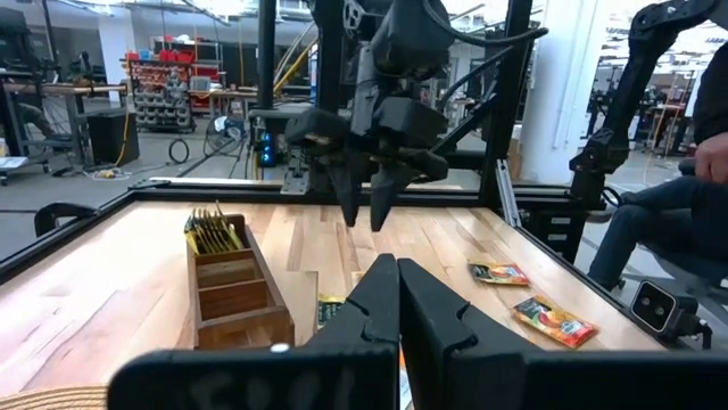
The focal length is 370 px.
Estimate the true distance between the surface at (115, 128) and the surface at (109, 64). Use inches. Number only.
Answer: 52.7
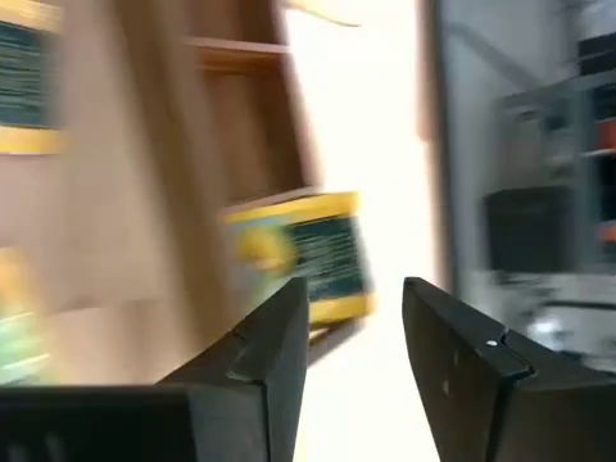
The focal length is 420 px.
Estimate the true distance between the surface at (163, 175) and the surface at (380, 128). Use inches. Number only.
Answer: 8.5
